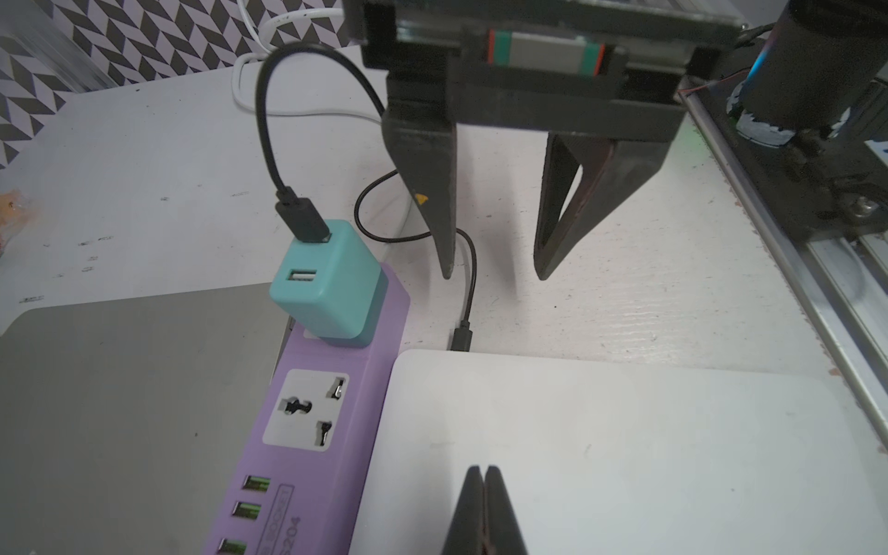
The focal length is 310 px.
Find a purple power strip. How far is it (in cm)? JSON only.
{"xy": [310, 500], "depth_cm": 12.2}
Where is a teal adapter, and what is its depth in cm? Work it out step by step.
Position in the image: (331, 282)
Edges: (284, 255), (382, 304)
Span in the image = √((382 - 284)² + (304 - 255)²) = 110 px
Actual span ≈ 4.8 cm
Distance from the camera = focal length · actual span / span in the image = 310 · 4.8 / 110 = 13.5 cm
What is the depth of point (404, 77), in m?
0.085
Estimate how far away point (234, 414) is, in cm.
16.8
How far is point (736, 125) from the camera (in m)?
0.220
